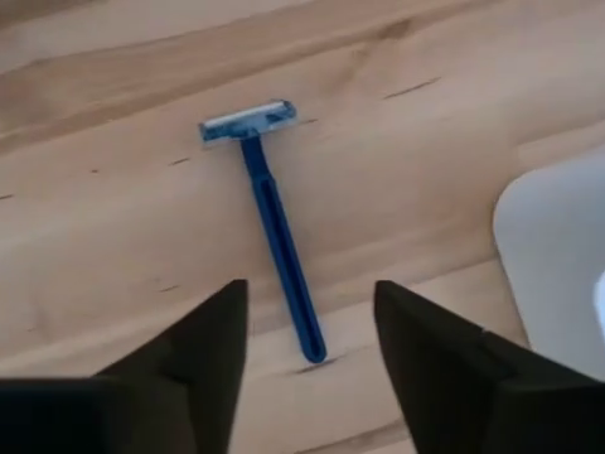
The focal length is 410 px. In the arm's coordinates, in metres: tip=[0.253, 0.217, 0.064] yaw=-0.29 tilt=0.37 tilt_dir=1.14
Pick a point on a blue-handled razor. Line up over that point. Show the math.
Blue-handled razor: pixel (241, 126)
Spot straight below the gripper: (291, 277)
Gap right in the picture ≈ -0.022 m
Gap up in the picture ≈ 0.067 m
Picture right, in the arm's axes = (cos(yaw), sin(yaw)) = (cos(-0.29), sin(-0.29)) = (0.958, -0.286)
Picture up, in the arm's axes = (-sin(yaw), cos(yaw)) = (0.286, 0.958)
Move = gap right × picture right + gap up × picture up = -0.022 × (0.958, -0.286) + 0.067 × (0.286, 0.958) = (-0.002, 0.070) m
New position = tip + move = (0.253, 0.217) + (-0.002, 0.070) = (0.251, 0.287) m
Distance to move = √((-0.002)² + 0.070²) = 0.070 m
Already lined up (within 0.02 m)? 0.070 ≥ 0.02, so no
